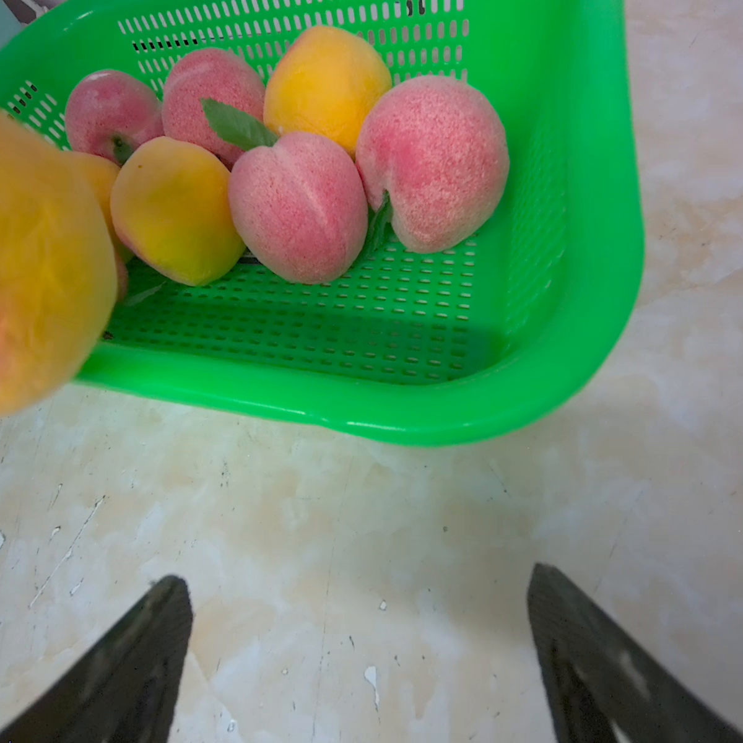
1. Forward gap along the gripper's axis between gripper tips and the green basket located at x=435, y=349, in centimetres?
Still 14.1 centimetres.
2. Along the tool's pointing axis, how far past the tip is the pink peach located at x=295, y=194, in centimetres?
About 15.2 centimetres.
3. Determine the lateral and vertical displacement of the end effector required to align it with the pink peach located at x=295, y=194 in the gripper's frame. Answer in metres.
Go 0.033 metres to the left and 0.065 metres up.
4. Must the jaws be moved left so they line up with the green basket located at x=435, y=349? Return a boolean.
False
